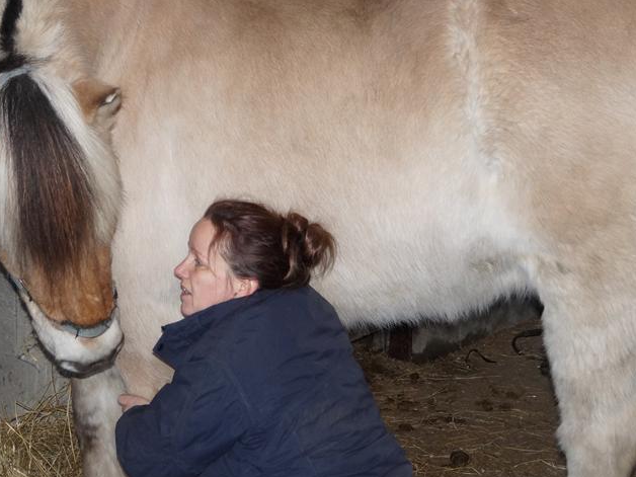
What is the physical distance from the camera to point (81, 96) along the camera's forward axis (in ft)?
8.02

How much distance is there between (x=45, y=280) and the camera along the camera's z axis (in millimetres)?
2399

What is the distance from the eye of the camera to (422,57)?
2816 millimetres

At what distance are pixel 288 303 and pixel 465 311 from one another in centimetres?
92

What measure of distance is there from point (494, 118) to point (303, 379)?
0.88m

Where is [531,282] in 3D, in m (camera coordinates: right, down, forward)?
(0.51, 0.10, 2.86)

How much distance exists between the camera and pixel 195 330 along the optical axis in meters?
2.27

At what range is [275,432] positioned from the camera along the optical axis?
86.0 inches

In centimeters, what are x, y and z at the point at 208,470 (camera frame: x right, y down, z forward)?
(-22, 45, 231)

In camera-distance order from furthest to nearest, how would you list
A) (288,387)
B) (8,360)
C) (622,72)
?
(8,360), (622,72), (288,387)

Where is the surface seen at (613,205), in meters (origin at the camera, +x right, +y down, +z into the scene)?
(0.68, -0.08, 2.76)

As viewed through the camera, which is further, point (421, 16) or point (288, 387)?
point (421, 16)

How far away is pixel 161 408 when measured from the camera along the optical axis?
7.21 feet

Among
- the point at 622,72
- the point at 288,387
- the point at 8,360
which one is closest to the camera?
the point at 288,387

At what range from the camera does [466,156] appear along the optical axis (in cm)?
278

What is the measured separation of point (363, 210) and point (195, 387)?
0.85 m

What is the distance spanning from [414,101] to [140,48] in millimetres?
681

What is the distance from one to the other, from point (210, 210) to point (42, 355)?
4.86ft

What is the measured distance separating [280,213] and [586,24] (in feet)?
2.78

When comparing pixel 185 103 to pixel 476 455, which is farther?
pixel 476 455

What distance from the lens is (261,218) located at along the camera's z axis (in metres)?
2.35

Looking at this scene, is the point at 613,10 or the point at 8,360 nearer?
the point at 613,10

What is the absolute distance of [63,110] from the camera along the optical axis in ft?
7.71
